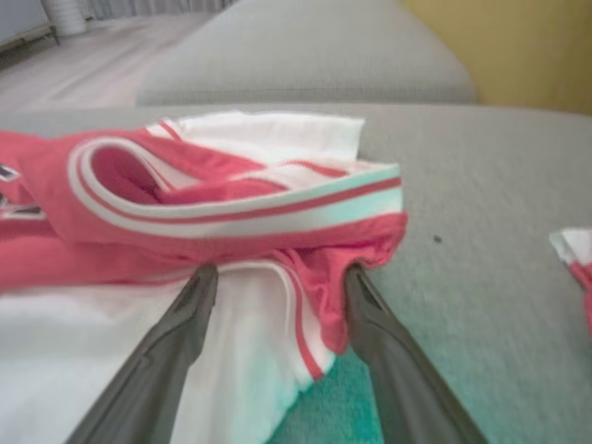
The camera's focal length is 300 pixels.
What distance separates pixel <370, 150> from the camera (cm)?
~22.4 centimeters.

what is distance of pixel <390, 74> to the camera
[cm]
~46.6 centimeters.

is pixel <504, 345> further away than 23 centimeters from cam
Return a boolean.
False

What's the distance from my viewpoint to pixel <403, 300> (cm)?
~13.0 centimeters.

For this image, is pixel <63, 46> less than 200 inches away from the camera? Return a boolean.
True

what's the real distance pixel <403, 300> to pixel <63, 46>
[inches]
~123.3 inches.

